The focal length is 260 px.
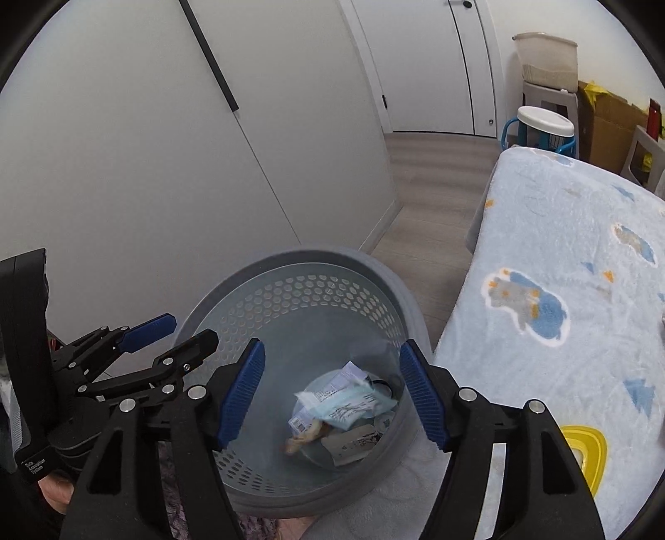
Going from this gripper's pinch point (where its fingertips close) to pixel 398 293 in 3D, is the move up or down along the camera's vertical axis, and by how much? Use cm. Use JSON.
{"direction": "up", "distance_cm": 2.5}

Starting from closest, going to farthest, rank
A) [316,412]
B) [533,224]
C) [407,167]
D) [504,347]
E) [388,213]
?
[504,347], [533,224], [316,412], [388,213], [407,167]

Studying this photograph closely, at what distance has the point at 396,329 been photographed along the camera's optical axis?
22.5cm

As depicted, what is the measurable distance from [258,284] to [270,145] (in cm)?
34.0

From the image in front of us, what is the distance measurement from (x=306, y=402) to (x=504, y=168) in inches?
18.97

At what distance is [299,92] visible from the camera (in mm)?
479

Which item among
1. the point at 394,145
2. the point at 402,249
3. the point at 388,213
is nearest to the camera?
the point at 402,249

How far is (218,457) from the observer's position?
18.7cm

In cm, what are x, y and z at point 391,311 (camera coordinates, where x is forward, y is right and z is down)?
(21.9, 5.2, 2.9)

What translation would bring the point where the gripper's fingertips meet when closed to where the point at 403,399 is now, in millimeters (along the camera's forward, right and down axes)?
(11, 42, 38)

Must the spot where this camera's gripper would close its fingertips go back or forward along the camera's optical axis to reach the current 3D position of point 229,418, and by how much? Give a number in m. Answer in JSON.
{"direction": "back", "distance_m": 0.058}

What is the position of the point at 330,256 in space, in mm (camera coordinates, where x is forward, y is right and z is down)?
(261, -3, -22)

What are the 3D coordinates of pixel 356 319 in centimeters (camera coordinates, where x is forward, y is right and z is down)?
(31.4, 2.9, 5.1)

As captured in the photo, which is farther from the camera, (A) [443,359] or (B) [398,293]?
(B) [398,293]

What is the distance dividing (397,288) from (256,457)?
284mm

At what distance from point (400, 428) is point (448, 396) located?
7.1cm

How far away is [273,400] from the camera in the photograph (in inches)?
14.67

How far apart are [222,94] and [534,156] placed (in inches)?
22.31

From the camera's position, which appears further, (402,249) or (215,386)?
(402,249)

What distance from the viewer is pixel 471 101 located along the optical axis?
1.139 meters

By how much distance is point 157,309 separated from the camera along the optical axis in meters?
0.377

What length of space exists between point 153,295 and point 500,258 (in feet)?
1.649

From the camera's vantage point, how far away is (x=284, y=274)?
300 millimetres

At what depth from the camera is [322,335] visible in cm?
36.6

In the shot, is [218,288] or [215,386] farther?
[218,288]

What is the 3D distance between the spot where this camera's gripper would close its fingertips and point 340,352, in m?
0.277

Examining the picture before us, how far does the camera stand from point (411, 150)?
1394 millimetres
